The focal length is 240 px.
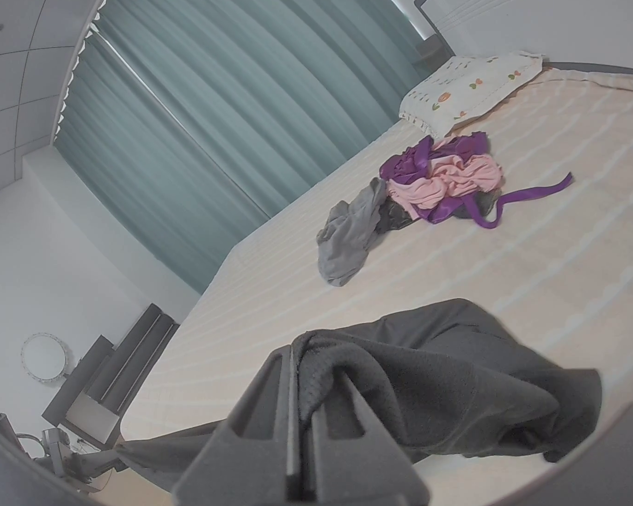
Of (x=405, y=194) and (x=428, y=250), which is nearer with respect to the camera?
(x=428, y=250)

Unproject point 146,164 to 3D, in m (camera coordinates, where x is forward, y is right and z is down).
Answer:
(1.803, -1.582, -0.799)

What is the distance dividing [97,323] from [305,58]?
3.13m

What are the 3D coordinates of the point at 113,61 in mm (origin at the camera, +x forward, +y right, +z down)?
(1204, -1738, -1609)

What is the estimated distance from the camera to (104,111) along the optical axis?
1491 mm

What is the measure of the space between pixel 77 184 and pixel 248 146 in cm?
233.7

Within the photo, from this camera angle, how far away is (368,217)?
0.53 metres

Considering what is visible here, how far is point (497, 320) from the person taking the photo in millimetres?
262

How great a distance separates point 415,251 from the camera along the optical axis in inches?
18.03

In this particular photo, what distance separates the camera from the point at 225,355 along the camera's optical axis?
0.67 metres

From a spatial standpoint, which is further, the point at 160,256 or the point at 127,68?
the point at 160,256

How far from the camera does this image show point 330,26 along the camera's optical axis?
1.10 m

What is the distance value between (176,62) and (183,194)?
3.765 feet

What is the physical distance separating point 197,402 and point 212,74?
6.219ft

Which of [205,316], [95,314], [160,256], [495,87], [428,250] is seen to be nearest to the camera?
[428,250]

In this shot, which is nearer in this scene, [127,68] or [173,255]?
[127,68]

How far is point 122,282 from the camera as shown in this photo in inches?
86.69

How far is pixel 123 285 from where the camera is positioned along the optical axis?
2.22 m

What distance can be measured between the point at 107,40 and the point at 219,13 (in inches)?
46.07

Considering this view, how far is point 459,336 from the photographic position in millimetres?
244

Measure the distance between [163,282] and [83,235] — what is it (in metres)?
1.09

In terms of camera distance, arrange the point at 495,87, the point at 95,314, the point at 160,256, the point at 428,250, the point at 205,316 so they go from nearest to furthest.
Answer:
the point at 428,250 → the point at 495,87 → the point at 205,316 → the point at 95,314 → the point at 160,256

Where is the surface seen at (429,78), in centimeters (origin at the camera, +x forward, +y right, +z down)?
(93.1, 57.7, -82.5)
